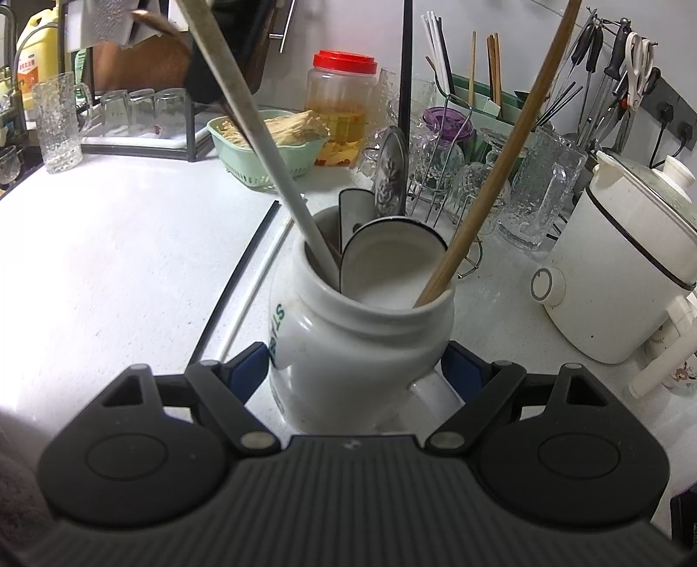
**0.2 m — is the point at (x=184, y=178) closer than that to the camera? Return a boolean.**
false

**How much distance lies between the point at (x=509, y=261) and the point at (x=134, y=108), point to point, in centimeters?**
Estimated: 61.4 cm.

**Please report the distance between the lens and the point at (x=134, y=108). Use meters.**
0.395 m or so.

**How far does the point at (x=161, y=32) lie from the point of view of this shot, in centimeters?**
Its depth is about 29.9 cm.

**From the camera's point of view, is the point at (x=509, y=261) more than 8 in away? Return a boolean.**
true

